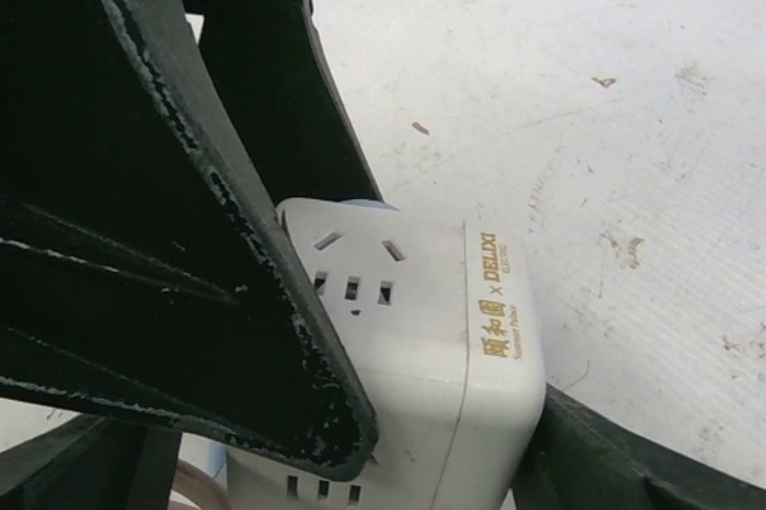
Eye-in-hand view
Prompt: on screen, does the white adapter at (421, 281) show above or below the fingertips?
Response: above

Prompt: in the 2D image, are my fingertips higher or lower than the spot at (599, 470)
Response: higher

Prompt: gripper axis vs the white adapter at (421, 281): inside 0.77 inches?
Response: no

